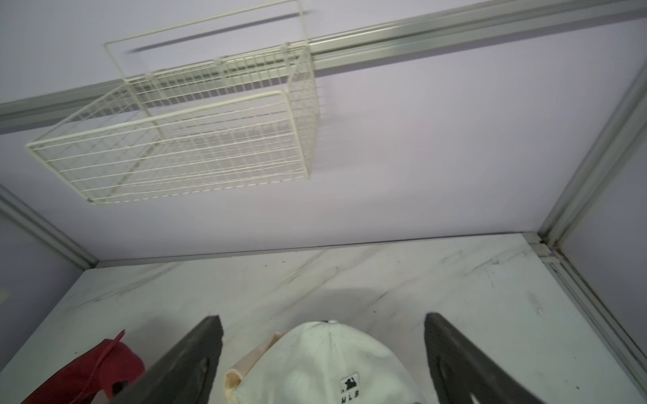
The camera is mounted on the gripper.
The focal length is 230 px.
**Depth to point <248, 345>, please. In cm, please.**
42.3 cm

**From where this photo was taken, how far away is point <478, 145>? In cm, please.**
38.1 cm

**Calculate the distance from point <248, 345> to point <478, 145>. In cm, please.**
52.6 cm

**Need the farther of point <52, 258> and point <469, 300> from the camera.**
point <52, 258>

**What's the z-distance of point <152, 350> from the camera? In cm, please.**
44.6 cm

